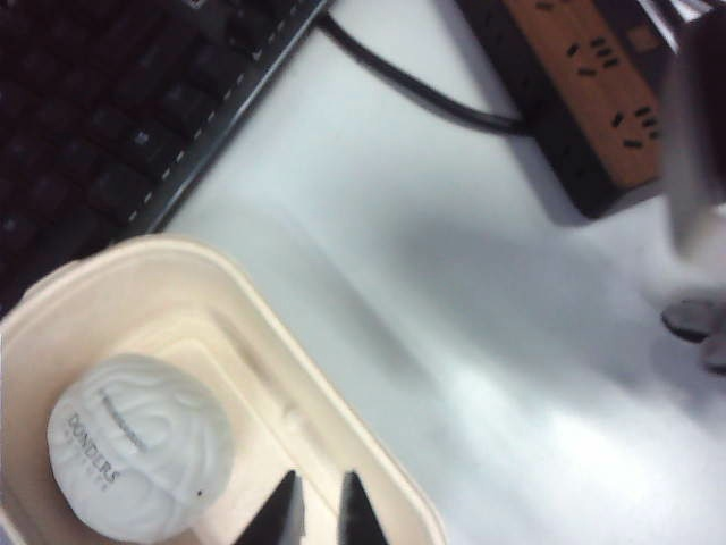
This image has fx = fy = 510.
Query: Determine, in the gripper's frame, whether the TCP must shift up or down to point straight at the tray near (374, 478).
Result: For pointing at the tray near (374, 478), the required vertical shift in the gripper's own frame is down.
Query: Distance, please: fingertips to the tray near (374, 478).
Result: The gap from the gripper tips to the tray is around 0.11 meters.
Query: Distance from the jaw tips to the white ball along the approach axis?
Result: The along-axis distance from the fingertips to the white ball works out to 0.06 meters.
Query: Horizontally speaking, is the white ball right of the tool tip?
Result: No.
